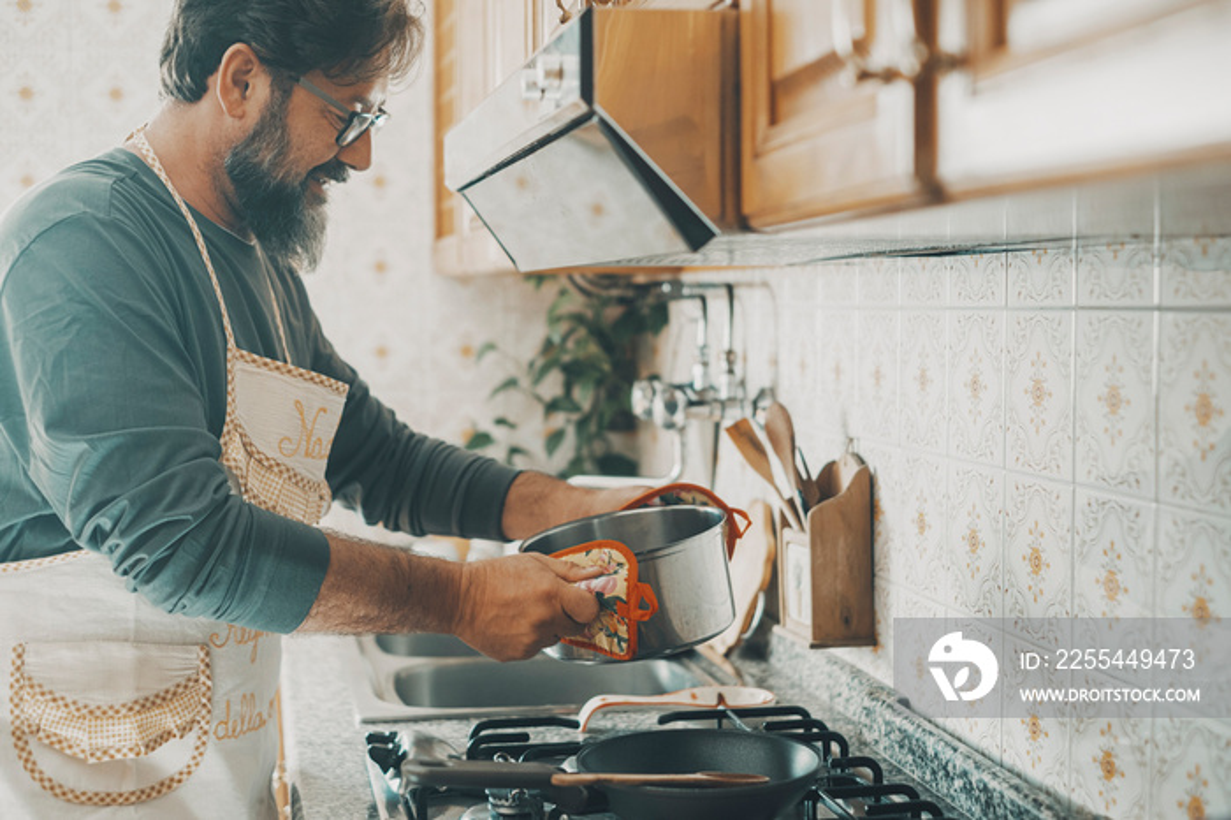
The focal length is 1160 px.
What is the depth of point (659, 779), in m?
1.06
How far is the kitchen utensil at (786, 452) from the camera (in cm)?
162.9
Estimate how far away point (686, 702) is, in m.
1.50
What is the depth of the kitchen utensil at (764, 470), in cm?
169.2
